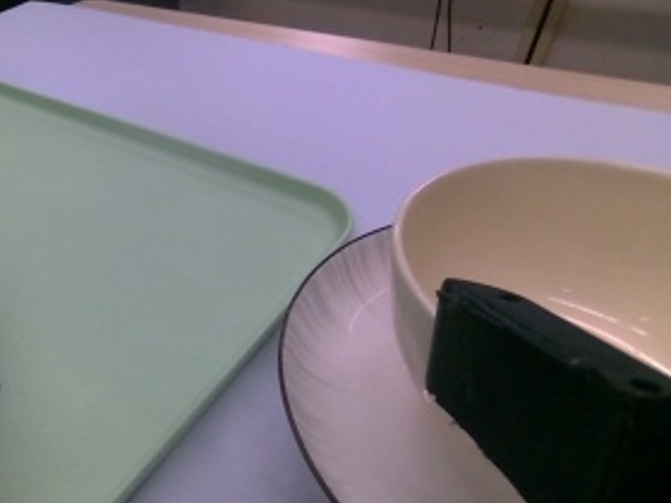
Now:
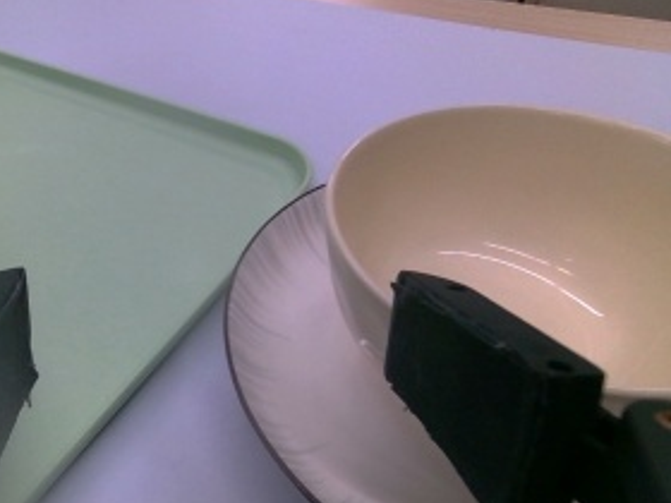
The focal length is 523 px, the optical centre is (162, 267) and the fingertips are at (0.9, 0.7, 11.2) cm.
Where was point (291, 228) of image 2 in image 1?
[340, 276]
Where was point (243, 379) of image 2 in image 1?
[300, 427]
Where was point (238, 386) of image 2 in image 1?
[296, 432]
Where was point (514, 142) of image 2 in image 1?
[580, 195]
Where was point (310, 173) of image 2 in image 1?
[351, 225]
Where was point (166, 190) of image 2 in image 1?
[203, 234]
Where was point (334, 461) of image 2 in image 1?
out of view
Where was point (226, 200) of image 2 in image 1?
[265, 246]
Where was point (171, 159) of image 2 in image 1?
[207, 203]
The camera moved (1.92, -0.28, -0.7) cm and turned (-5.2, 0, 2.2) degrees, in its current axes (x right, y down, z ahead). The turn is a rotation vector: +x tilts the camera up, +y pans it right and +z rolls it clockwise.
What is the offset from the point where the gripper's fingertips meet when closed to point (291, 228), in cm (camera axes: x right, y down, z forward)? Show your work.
In image 1: (340, 276)
Lens distortion: small
Corrected for the turn = (340, 276) rotated by (5.2, 0, -2.2) degrees = (340, 222)
Shift in x = 340 - 291 = 49 px
Pixels from centre = 340 - 162 = 178 px
Depth = (focal length * move right - pixels from centre * move ahead) / shift = (523 * 1.92 - 178 * (-0.7)) / 49 = (1004.16 - (-124.6)) / 49 = 1128.76 / 49 = 23.0 cm
Right of the camera = (x - centre x) * depth / focal length = (291 - 162) * 23.0 / 523 = 5.7 cm
Down from the camera = (y - centre y) * depth / focal length = (228 - 267) * 23.0 / 523 = -1.7 cm
Offset = (right, down, depth) - fingertips = (5.7, -1.7, 23.0) - (0.9, 0.7, 11.2) = (4.8, -2.4, 11.8) cm
Would closing now pinch that exact spot? no
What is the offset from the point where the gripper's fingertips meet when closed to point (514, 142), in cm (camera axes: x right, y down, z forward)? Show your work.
In image 1: (580, 195)
Lens distortion: small
Corrected for the turn = (580, 195) rotated by (5.2, 0, -2.2) degrees = (584, 129)
Shift in x = 584 - 514 = 70 px
Pixels from centre = 584 - 162 = 422 px
Depth = (focal length * move right - pixels from centre * move ahead) / shift = (523 * 1.92 - 422 * (-0.7)) / 70 = (1004.16 - (-295.4)) / 70 = 1299.56 / 70 = 18.6 cm
Right of the camera: about 12.7 cm
Down from the camera: about -4.5 cm
Offset = (right, down, depth) - fingertips = (12.7, -4.5, 18.6) - (0.9, 0.7, 11.2) = (11.8, -5.2, 7.4) cm
Would closing now pinch that exact spot? no
